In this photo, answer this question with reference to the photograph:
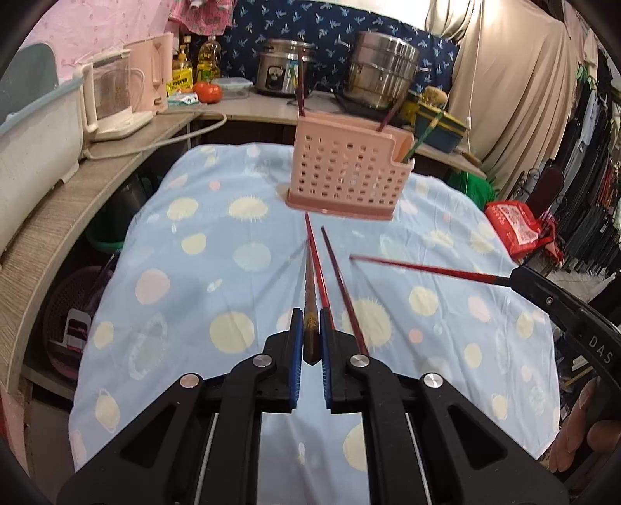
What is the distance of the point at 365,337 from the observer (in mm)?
243

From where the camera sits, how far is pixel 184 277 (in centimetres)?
25.1

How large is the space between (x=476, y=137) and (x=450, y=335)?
1.281m

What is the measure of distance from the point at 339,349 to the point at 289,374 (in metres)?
0.023

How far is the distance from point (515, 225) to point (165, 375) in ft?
4.260

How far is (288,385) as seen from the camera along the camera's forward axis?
0.069 metres

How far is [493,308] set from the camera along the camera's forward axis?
11.58 inches

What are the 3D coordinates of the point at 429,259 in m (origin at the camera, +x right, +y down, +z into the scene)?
(0.189, 0.012, 0.348)

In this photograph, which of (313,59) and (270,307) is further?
(313,59)

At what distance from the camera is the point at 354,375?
0.235 ft

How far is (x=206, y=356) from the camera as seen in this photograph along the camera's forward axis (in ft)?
0.648

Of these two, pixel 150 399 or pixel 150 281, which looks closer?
pixel 150 399

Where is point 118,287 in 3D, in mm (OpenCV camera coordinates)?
(-235, 43, 219)

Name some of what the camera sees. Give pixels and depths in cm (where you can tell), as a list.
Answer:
- kettle (117, 101)
- pink perforated utensil basket (346, 175): 33.4 cm
- blue spotted tablecloth (202, 288): 24.7 cm
- white tub (31, 155)
- brown chopstick (309, 284)

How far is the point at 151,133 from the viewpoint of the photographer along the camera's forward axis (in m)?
0.393

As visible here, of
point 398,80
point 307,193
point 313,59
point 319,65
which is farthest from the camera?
point 319,65

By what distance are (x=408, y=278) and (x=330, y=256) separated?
11.5cm

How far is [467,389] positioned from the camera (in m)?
0.206
